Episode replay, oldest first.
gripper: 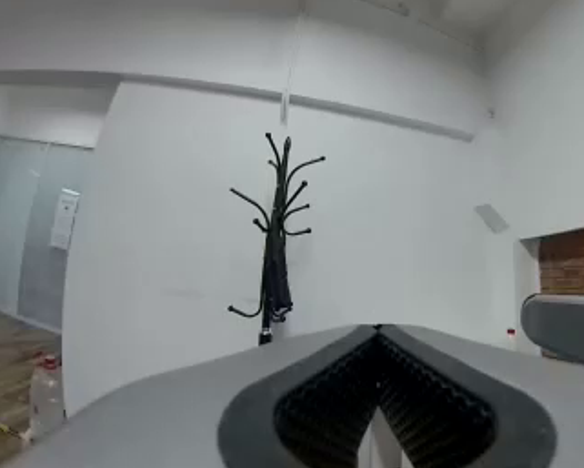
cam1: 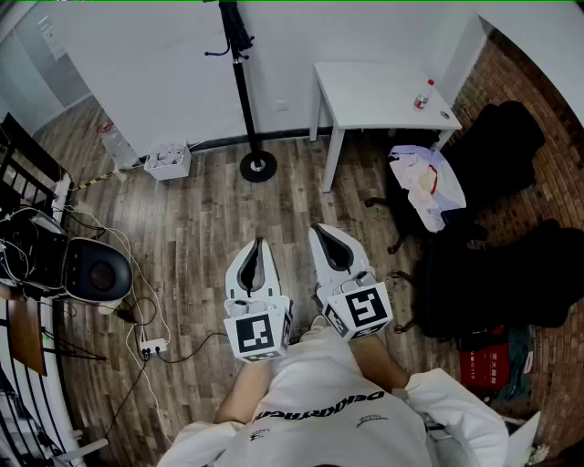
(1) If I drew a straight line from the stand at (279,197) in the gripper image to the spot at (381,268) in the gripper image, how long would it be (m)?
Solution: roughly 0.71 m
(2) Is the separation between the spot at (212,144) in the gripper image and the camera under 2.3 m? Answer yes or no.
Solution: yes
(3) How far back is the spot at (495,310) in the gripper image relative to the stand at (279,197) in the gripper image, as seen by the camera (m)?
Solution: roughly 0.28 m
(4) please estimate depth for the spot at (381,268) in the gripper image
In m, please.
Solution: roughly 1.48 m
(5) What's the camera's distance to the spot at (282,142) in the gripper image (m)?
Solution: roughly 1.56 m
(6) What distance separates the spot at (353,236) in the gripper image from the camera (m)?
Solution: roughly 1.50 m
